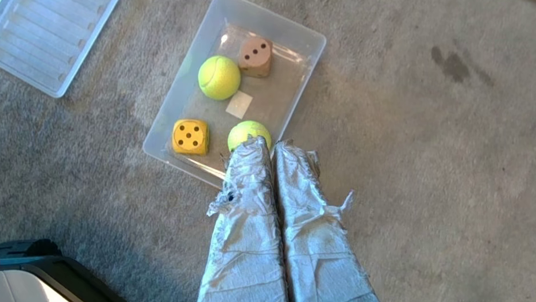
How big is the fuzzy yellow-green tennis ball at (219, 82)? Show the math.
Actual span ≈ 6.5 cm
Opposite edges: (219, 55), (219, 99)
Span in the image = 99 − 55 = 44 px
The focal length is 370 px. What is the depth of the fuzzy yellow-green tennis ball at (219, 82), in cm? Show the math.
Distance from the camera = focal length × actual span / span in the image = 370 × 6.5 / 44 = 54.7 cm
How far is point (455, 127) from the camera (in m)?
0.595
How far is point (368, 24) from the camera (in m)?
0.603
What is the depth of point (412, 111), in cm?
59.6
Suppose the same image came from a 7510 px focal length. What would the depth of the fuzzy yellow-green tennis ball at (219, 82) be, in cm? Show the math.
Distance from the camera = focal length × actual span / span in the image = 7510 × 6.5 / 44 = 1109.4 cm
